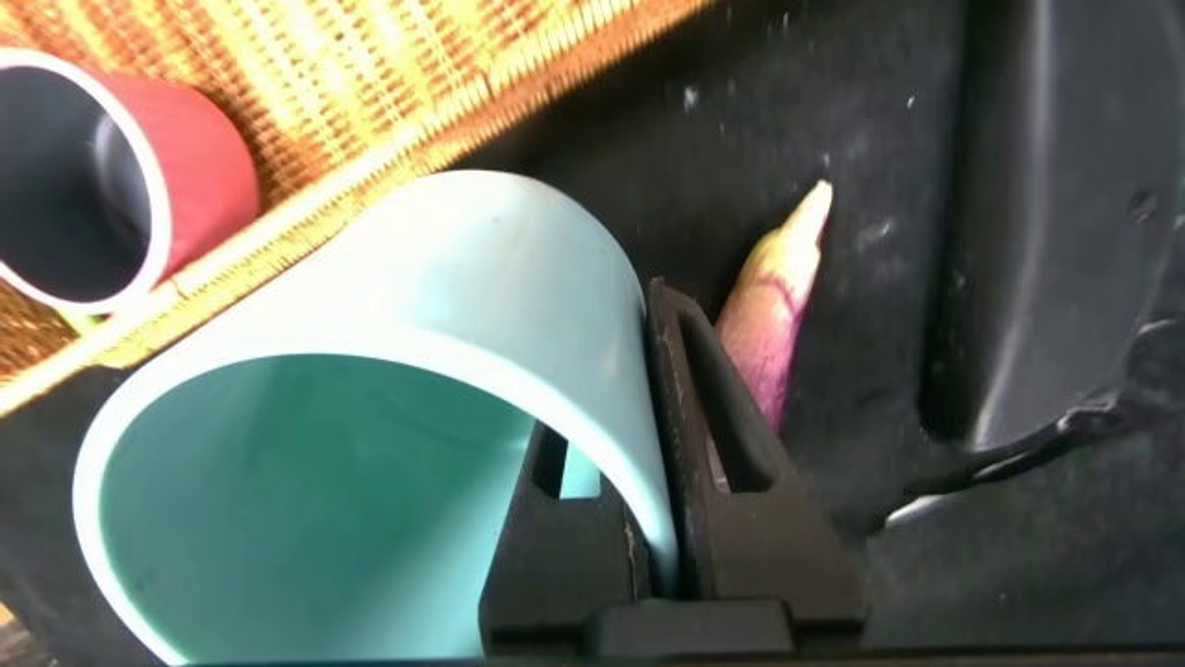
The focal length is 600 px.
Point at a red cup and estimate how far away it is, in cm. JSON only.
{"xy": [130, 188], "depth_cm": 25.8}
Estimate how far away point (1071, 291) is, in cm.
19.7
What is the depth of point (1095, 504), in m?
0.248
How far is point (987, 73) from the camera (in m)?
0.195
